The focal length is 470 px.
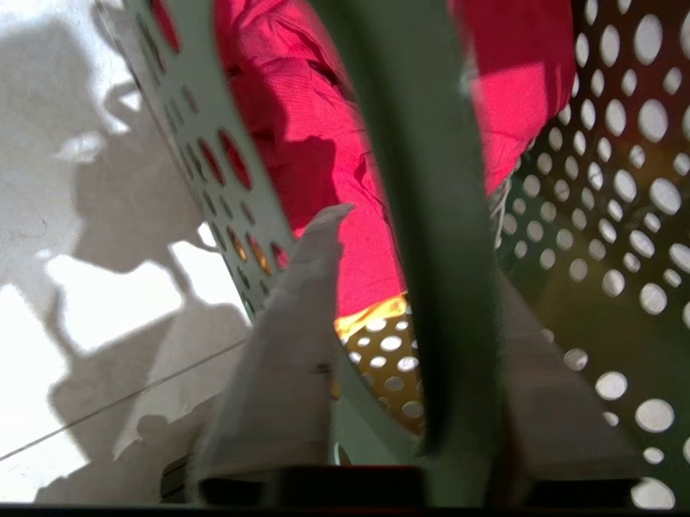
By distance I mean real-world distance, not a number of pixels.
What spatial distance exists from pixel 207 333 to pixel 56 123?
0.723 feet

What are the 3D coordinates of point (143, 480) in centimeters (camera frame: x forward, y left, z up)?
(45.5, 19.8, -21.8)

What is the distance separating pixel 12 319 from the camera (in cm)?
38.9

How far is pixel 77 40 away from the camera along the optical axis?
367mm

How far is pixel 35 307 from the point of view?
39.4 cm

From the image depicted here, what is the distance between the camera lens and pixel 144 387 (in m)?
0.442

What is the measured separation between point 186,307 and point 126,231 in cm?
8.8

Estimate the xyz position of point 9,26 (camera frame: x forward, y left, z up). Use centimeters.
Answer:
(35.0, 25.1, 17.4)

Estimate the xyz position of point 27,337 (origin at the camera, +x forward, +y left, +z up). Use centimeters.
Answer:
(39.6, 27.1, -6.7)

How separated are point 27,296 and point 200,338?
0.485ft

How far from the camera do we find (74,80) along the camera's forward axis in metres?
0.372

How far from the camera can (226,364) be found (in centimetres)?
46.9

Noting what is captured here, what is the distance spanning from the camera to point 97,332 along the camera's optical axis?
417 mm

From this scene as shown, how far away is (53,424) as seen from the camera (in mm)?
418

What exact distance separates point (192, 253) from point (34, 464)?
0.236 metres

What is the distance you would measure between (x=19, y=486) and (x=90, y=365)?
127 mm

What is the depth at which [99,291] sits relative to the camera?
411 millimetres
